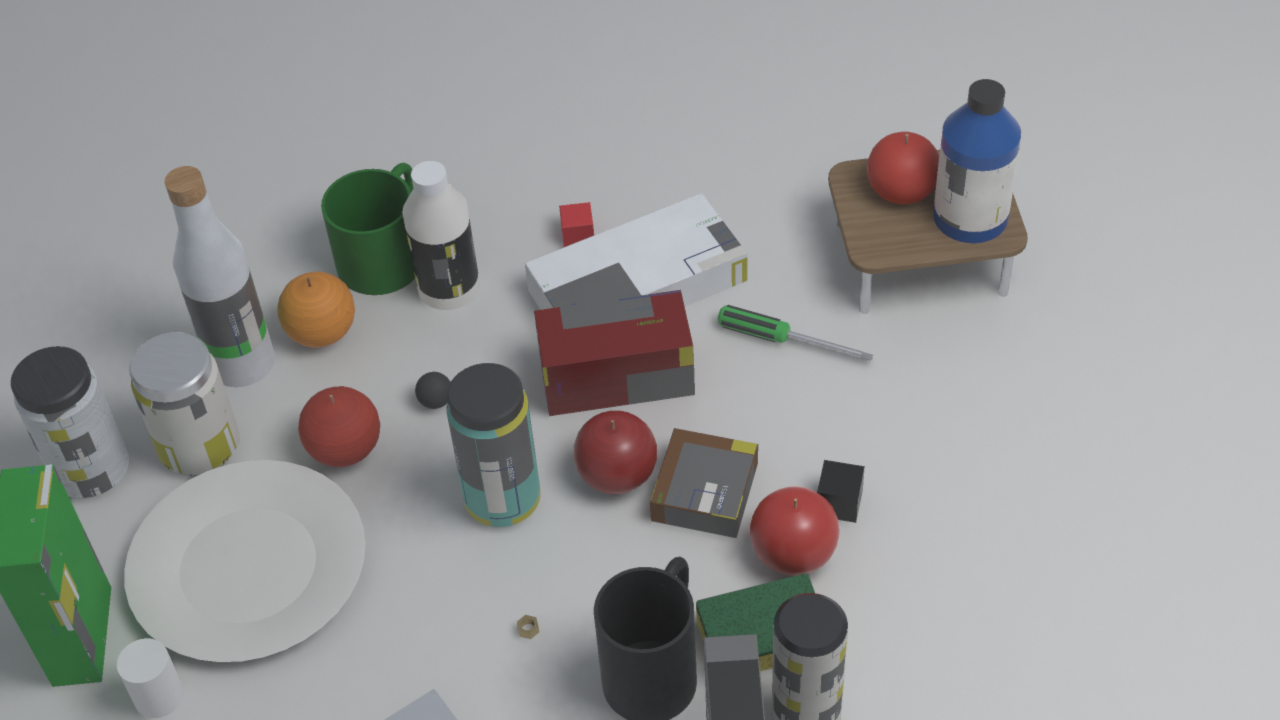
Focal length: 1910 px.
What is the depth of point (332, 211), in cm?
174.8
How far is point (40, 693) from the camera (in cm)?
150.6
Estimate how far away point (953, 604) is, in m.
1.52
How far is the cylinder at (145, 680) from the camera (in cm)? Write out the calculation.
Actual size ≈ 3.8 cm
Endpoints: (127, 690), (173, 666)
Size in the image = √((173 − 127)² + (690 − 666)²) = 52 px
Distance from the camera = focal length × actual size ÷ size in the image = 1910 × 3.8 ÷ 52 = 139.6 cm
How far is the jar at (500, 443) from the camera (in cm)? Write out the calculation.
Actual size ≈ 6.3 cm
Endpoints: (454, 452), (532, 437)
Size in the image = √((532 − 454)² + (452 − 437)²) = 79 px
Distance from the camera = focal length × actual size ÷ size in the image = 1910 × 6.3 ÷ 79 = 152.3 cm
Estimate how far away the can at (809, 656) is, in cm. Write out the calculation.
Actual size ≈ 5.1 cm
Endpoints: (773, 656), (845, 657)
Size in the image = √((845 − 773)² + (657 − 656)²) = 72 px
Distance from the camera = focal length × actual size ÷ size in the image = 1910 × 5.1 ÷ 72 = 135.3 cm
